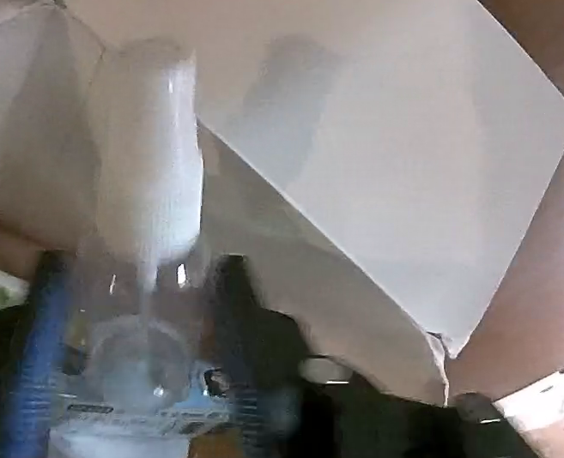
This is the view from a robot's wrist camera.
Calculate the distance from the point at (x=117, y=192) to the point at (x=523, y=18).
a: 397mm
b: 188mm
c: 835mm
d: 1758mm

a

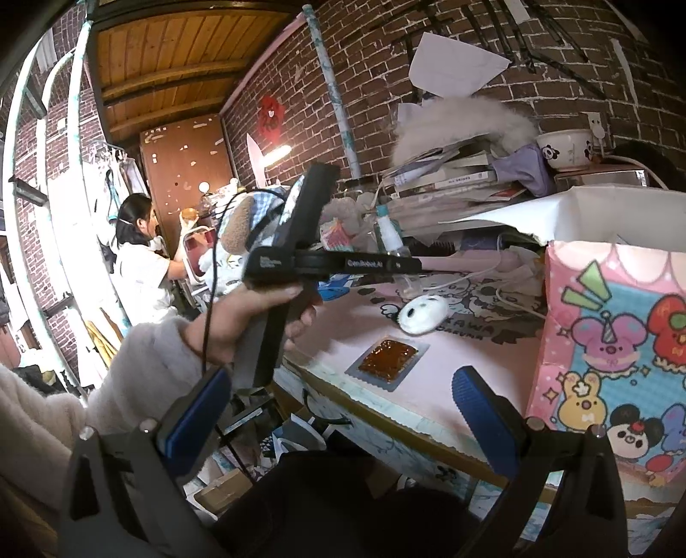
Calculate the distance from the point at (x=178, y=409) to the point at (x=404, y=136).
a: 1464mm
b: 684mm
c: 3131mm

b

